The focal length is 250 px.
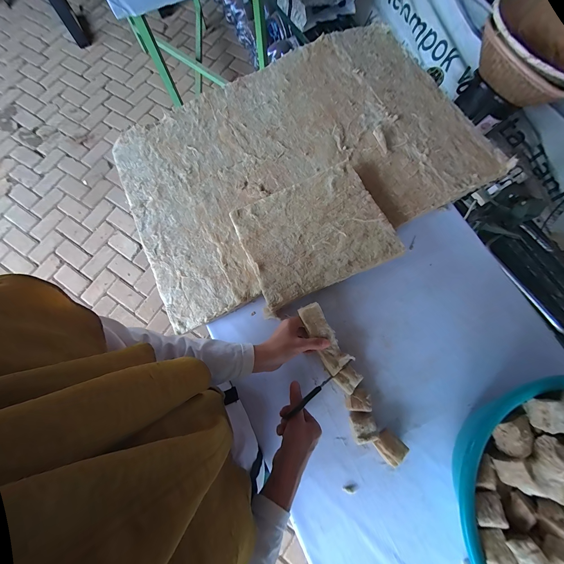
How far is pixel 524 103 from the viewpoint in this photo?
34.05 inches

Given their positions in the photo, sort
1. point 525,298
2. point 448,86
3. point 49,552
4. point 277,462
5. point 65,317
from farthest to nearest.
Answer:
point 448,86 → point 525,298 → point 277,462 → point 65,317 → point 49,552

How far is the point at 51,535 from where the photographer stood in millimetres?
131

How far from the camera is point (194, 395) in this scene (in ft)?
0.935

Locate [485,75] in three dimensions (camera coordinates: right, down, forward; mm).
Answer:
(733, -745, 889)

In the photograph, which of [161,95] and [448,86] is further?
[161,95]

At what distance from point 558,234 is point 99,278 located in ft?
6.496

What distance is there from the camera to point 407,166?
0.548m

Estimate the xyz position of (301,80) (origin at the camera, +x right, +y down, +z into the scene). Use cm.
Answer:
(4.9, -50.7, 62.2)

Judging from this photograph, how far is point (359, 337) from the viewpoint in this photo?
49.7 cm

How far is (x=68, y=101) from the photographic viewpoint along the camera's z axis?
1.565m

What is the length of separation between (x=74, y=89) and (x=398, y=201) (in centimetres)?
218.4

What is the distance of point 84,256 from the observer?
1.357 meters

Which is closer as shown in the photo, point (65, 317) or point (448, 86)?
point (65, 317)

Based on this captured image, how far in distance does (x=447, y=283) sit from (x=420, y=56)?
1.452 meters

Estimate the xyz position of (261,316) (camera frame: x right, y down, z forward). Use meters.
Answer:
(-0.043, 0.073, 0.522)

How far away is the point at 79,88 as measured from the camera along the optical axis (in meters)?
1.631

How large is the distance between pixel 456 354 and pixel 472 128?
1.721 ft

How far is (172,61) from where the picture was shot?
1.785 meters

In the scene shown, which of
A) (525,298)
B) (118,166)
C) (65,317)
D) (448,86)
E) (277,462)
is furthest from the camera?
(448,86)

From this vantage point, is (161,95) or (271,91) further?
(161,95)

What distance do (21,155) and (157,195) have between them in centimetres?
161.5

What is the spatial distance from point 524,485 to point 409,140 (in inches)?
25.12
